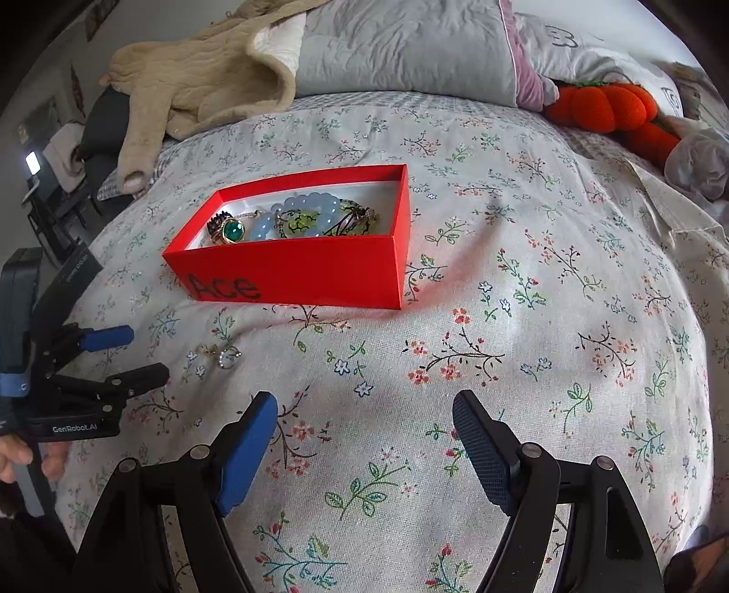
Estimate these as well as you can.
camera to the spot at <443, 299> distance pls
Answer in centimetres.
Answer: 17.1
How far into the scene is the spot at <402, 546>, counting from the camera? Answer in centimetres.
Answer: 9.9
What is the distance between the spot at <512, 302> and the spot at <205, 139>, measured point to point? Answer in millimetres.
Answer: 693
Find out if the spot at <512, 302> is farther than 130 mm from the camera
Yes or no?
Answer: Yes
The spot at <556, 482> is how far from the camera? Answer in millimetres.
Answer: 53
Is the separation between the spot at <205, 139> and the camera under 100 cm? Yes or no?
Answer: Yes
